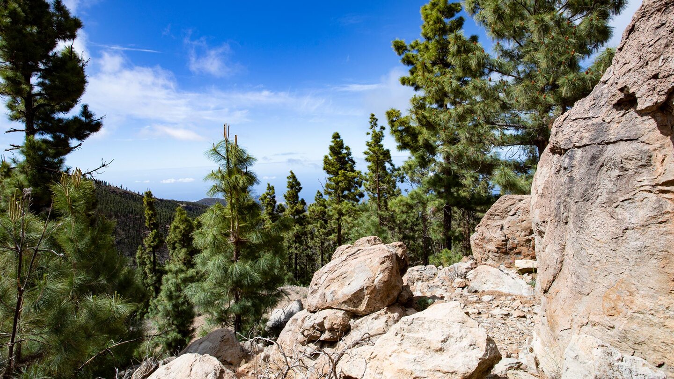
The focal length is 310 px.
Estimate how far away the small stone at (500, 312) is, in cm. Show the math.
Edge pixels: (490, 311), (509, 314)
Actual span ≈ 37.4 cm
Apparent span = √((509 - 490)² + (314 - 311)²) = 19 px
Depth = focal length · actual span / apparent span = 310 · 37.4 / 19 = 610.2 cm
